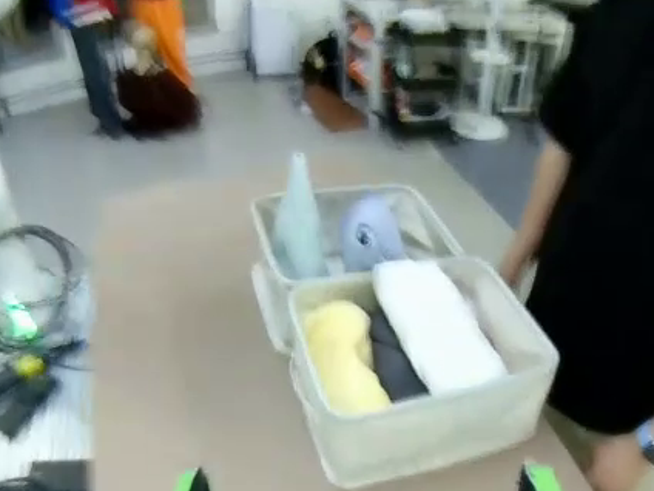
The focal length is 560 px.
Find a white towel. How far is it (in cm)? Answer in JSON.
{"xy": [451, 354], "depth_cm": 63.0}
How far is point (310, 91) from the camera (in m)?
3.63
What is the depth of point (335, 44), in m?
3.57
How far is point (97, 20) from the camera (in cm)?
287.6
